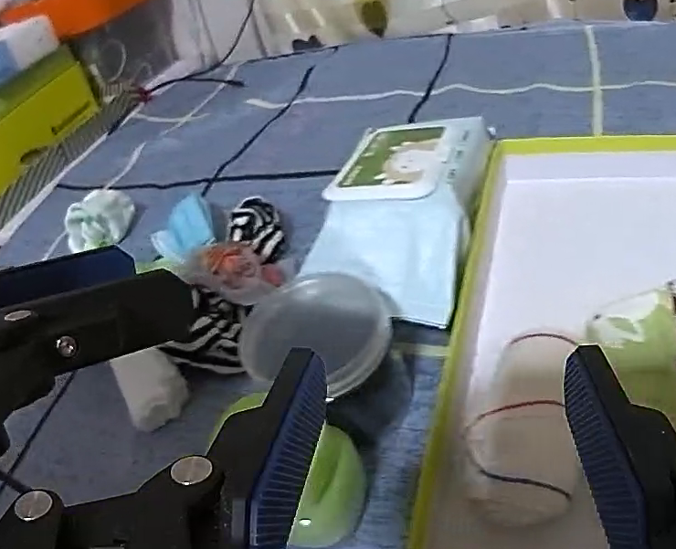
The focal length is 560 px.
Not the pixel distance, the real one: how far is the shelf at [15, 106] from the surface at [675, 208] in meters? roughly 0.801 m
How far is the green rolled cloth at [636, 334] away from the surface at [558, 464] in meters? roughly 0.075 m
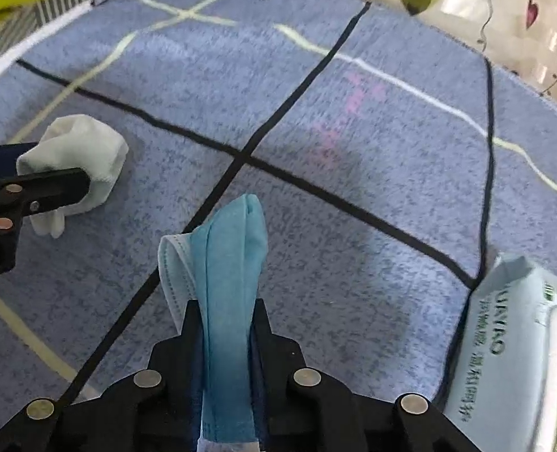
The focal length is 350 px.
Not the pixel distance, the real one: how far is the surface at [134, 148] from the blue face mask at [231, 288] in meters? roughly 0.148 m
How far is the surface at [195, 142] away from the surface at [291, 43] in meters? roughly 0.150 m
